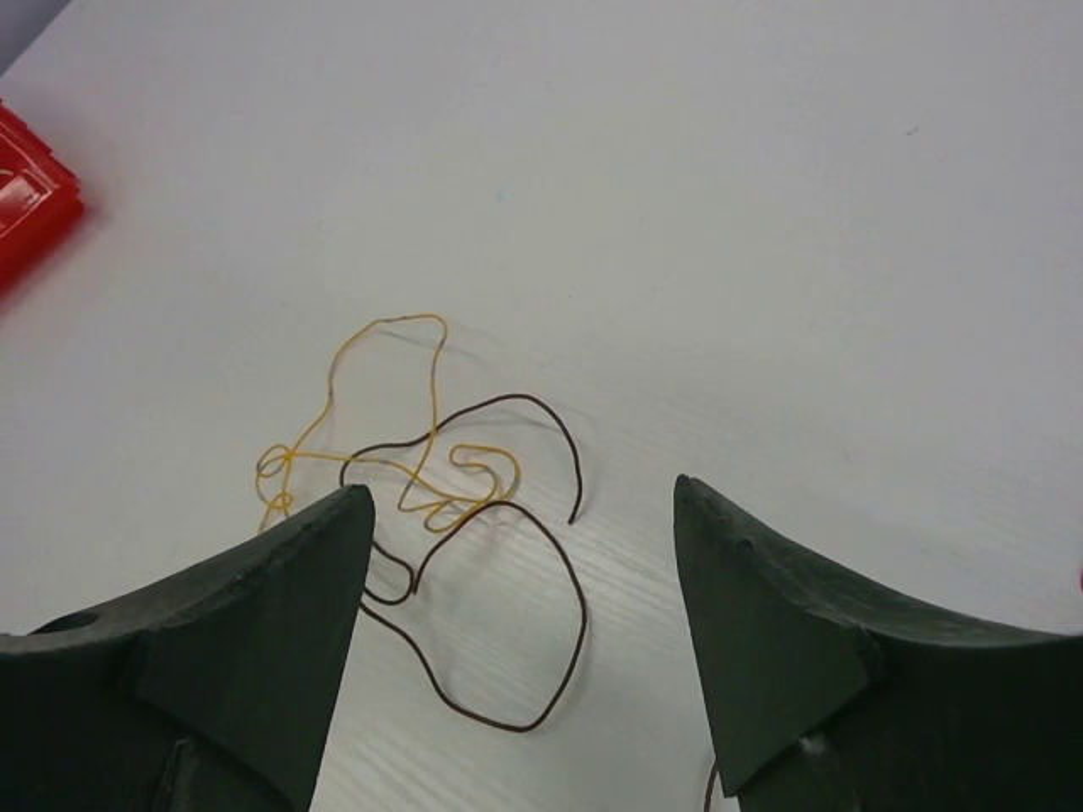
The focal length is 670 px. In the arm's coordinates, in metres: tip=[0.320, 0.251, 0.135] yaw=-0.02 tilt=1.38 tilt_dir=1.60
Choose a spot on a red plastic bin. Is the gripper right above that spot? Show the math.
Red plastic bin: pixel (39, 190)
Going straight down, the gripper lands at: (611, 603)
Gap right in the image ~ -0.313 m
Gap up in the image ~ 0.244 m
Image right, in the arm's axes = (cos(yaw), sin(yaw)) = (cos(-0.02), sin(-0.02)) = (1.000, -0.020)
Image up, in the arm's axes = (-sin(yaw), cos(yaw)) = (0.020, 1.000)
Move = gap right * image right + gap up * image up = -0.313 * (1.000, -0.020) + 0.244 * (0.020, 1.000) = (-0.308, 0.250) m
New position = tip + move = (0.320, 0.251) + (-0.308, 0.250) = (0.012, 0.501) m
Length of the move = sqrt((-0.308)**2 + 0.250**2) = 0.397 m
Lined up (within 0.02 m)? 0.397 >= 0.02, so no
